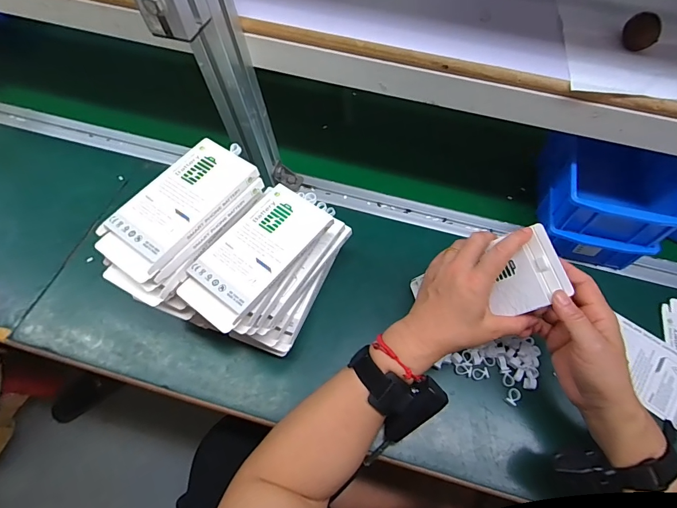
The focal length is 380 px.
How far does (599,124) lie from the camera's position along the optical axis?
35.8 centimetres

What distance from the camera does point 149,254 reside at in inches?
14.32

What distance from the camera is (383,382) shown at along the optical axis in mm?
352

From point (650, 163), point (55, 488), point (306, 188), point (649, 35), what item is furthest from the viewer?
point (55, 488)

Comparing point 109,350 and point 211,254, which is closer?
point 211,254

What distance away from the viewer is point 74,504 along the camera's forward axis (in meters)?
0.988

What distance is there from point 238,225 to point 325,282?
144 mm

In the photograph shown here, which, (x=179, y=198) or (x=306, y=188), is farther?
(x=306, y=188)

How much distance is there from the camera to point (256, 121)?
0.483 m

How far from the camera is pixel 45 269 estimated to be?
54.0 cm

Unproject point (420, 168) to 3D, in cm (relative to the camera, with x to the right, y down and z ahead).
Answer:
(13.8, -14.2, 62.3)

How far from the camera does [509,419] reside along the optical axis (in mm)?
409

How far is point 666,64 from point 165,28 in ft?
1.513

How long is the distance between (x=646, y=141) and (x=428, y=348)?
30.4 cm

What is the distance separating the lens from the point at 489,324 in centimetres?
35.1

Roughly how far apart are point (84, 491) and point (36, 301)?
2.428ft

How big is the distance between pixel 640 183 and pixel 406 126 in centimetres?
33.6

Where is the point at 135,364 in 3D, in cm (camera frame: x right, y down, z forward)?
(-23.3, 12.9, 47.1)

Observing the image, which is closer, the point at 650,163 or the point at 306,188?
the point at 650,163

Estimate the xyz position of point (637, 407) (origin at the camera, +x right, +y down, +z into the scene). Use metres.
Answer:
(0.258, 0.132, 0.303)

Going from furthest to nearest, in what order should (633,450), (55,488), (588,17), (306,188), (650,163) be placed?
(55,488) → (306,188) → (650,163) → (588,17) → (633,450)

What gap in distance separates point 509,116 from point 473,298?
7.77 inches

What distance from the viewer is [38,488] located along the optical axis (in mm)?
1019
